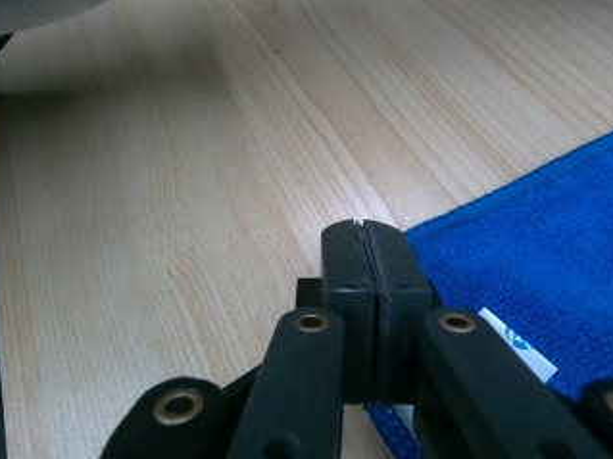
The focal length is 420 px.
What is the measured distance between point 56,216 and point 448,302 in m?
0.128

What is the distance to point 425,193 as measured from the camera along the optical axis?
5.08 inches

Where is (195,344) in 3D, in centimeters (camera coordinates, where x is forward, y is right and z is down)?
(11.5, -3.0, 3.2)

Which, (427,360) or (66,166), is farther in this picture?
(66,166)

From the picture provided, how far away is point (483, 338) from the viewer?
0.211ft

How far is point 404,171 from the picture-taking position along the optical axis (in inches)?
5.27

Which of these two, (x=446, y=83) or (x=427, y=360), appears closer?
(x=427, y=360)

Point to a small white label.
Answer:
(519, 346)

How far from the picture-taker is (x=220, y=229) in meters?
0.132

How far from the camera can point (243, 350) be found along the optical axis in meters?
0.113

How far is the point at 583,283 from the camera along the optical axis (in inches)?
4.32

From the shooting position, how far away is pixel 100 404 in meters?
0.111

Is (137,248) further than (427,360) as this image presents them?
Yes

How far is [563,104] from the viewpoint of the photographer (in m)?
0.139

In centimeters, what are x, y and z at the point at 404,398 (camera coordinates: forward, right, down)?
(8.0, 1.9, 3.3)

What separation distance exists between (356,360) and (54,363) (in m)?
0.089

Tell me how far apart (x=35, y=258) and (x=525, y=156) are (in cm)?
16.0

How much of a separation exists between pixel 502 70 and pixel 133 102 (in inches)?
5.53
